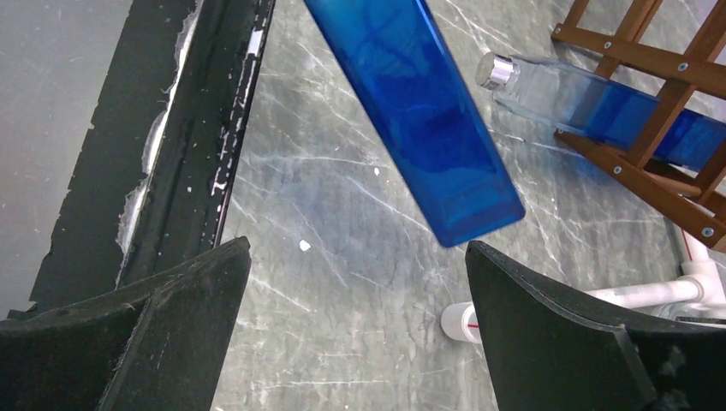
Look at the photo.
**width of the silver cap?**
Probably around 3.2 cm.

**whats closer to the camera the silver cap or the bottle located at (382, 34)**
The bottle is nearer.

**So how far is the bottle located at (382, 34) from the silver cap located at (495, 68)?**
approx 19.2 cm

